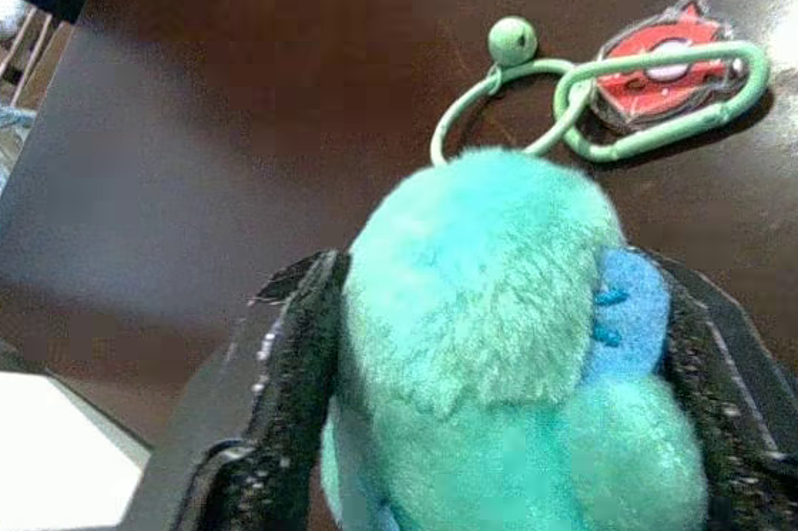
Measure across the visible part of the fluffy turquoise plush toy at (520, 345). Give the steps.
True span ≈ 4.9 cm
Endpoints: (341, 345), (661, 345)
Span in pixels = 661 - 341 = 320 px
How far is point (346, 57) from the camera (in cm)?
20.4
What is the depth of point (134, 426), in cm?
21.4
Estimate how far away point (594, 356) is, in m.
0.084
